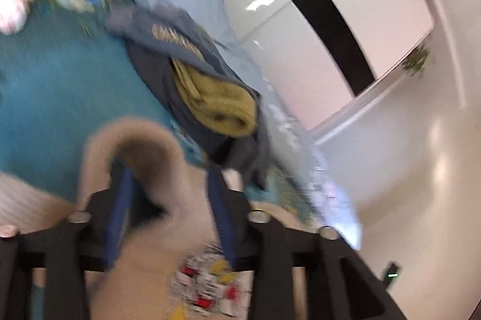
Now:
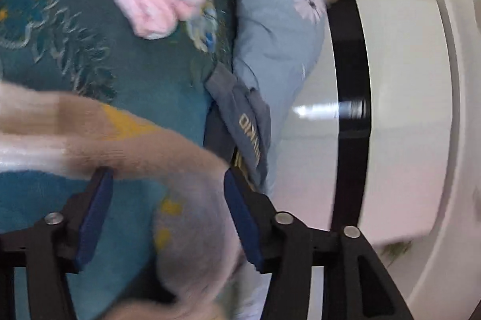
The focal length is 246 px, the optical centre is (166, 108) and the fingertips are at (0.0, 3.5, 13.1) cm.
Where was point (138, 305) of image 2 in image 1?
[134, 231]
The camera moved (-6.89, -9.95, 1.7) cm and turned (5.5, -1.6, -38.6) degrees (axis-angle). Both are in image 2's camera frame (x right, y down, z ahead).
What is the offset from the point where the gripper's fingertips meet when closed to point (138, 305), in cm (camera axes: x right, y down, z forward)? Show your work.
In image 1: (134, 231)
Lens distortion: too large to triangulate
Estimated depth ≈ 19.2 cm
Right of the camera ≈ -2.9 cm
Down from the camera ≈ 20.4 cm
From the fingertips = (right, down, depth) − fingertips = (-2.9, 20.4, 19.2) − (0.0, 3.5, 13.1) = (-2.9, 16.9, 6.1) cm
If I closed now, would that point be between the fingertips? no
